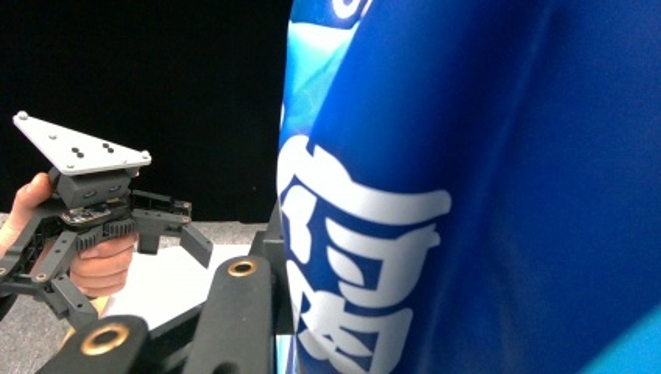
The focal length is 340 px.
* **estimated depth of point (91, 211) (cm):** 26.7
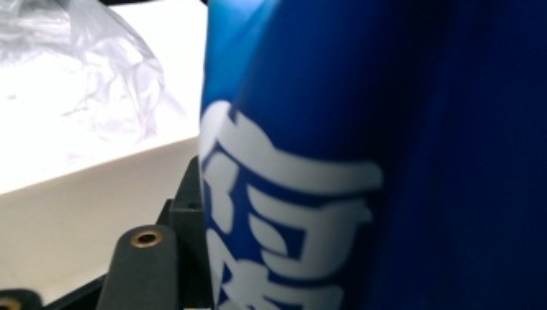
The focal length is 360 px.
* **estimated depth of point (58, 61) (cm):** 36.3
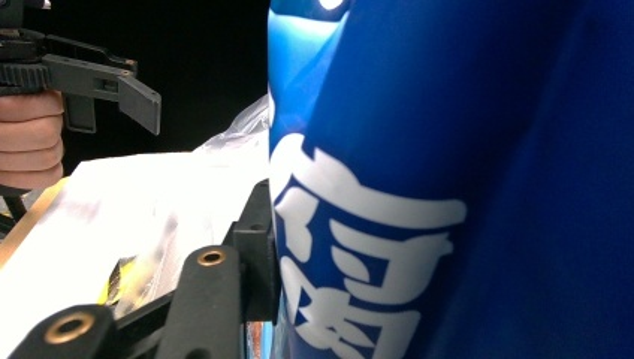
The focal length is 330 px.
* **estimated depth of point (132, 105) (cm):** 20.5
